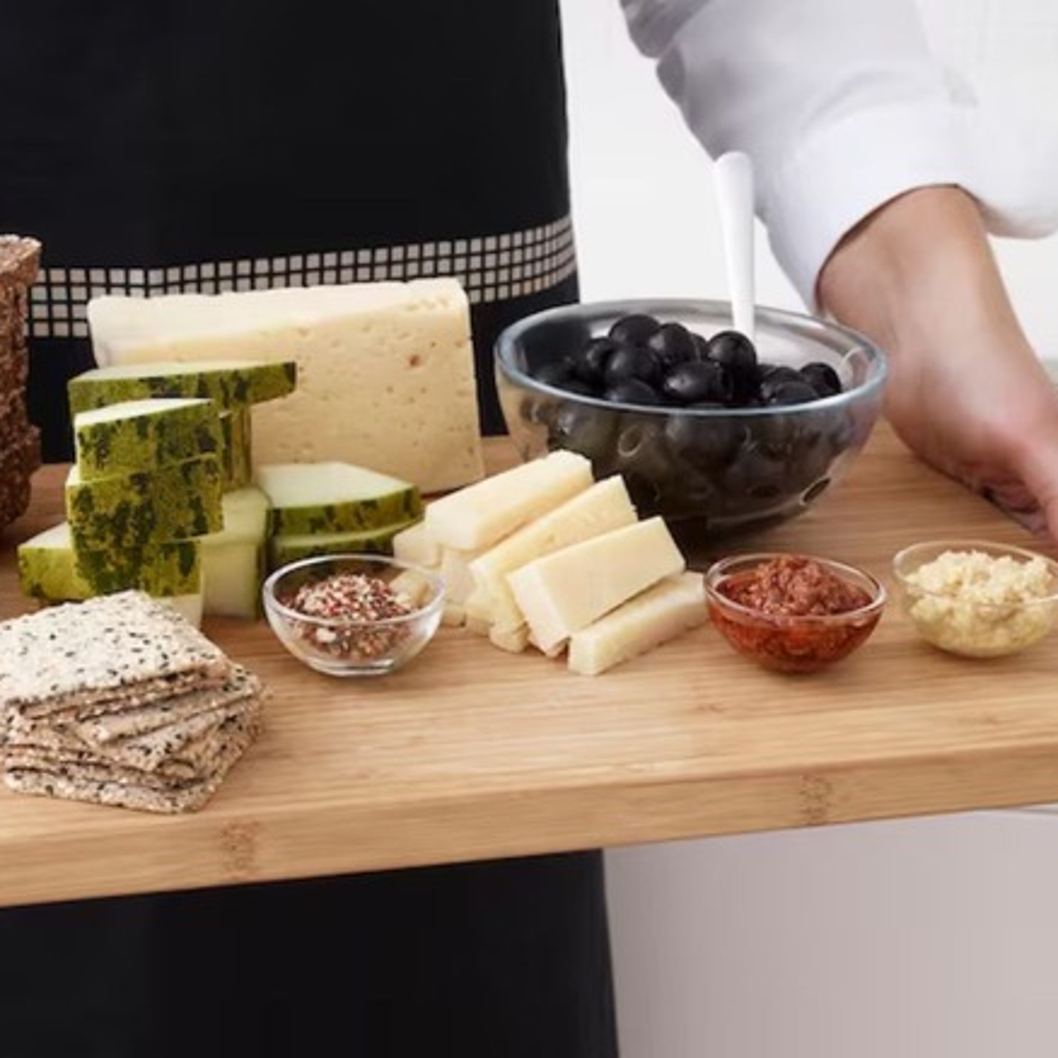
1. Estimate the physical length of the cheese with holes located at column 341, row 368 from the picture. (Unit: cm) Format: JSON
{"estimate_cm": 13.2}
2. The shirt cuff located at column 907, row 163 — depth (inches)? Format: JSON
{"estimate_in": 48.4}
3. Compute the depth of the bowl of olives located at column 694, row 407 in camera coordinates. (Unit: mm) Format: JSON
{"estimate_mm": 1072}
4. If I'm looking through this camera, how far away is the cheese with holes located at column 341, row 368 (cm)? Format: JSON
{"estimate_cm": 110.1}
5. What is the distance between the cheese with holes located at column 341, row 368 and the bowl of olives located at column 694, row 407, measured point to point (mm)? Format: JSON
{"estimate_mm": 119}
